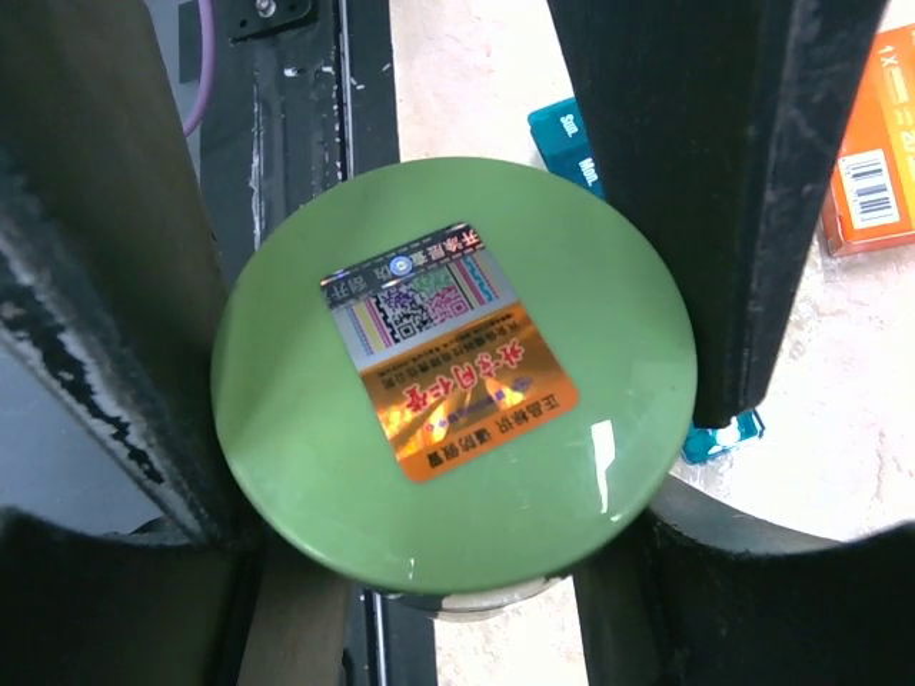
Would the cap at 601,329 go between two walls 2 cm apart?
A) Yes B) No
B
